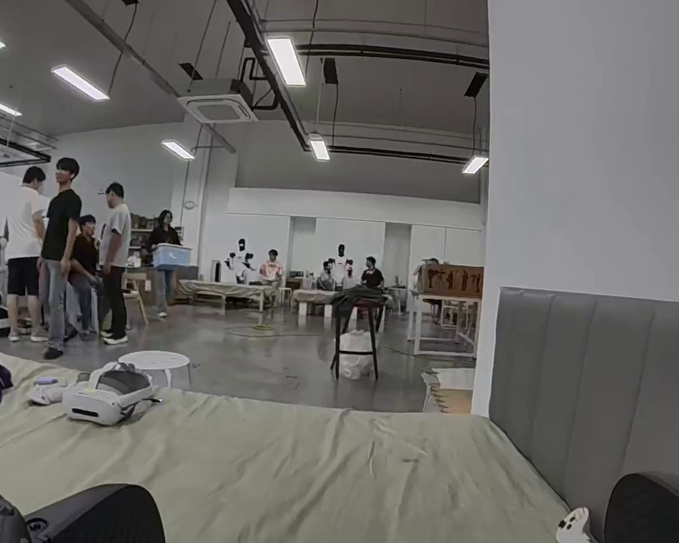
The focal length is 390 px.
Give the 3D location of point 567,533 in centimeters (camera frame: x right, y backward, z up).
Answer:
(32.4, -41.7, -38.2)

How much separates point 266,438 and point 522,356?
0.619 m

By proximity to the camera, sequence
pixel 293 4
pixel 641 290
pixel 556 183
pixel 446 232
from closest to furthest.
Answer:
pixel 641 290 < pixel 556 183 < pixel 293 4 < pixel 446 232

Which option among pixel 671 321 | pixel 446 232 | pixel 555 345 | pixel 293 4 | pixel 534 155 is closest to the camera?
pixel 671 321

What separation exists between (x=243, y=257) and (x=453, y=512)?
720.0cm

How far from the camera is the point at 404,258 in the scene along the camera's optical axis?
281.71 inches

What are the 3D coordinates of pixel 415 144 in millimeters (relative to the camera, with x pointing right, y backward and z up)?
(1563, -7866, 2679)

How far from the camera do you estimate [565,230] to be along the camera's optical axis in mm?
792

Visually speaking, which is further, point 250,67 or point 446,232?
point 446,232

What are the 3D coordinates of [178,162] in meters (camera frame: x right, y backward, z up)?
(-3.487, -7.844, 2.351)

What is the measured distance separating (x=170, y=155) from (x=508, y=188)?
8178 millimetres

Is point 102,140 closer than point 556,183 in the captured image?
No

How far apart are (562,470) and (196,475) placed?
0.662 m

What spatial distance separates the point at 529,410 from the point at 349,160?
7.399 meters

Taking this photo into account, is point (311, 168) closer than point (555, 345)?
No

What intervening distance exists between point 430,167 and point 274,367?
5.588 metres

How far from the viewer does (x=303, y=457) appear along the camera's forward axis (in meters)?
0.741

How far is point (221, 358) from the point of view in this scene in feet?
11.975

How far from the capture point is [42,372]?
104.2 centimetres

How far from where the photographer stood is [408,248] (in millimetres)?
7172

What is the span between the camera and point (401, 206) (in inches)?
286.55

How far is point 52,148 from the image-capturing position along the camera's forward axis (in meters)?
7.562

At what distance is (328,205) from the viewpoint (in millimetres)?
7452
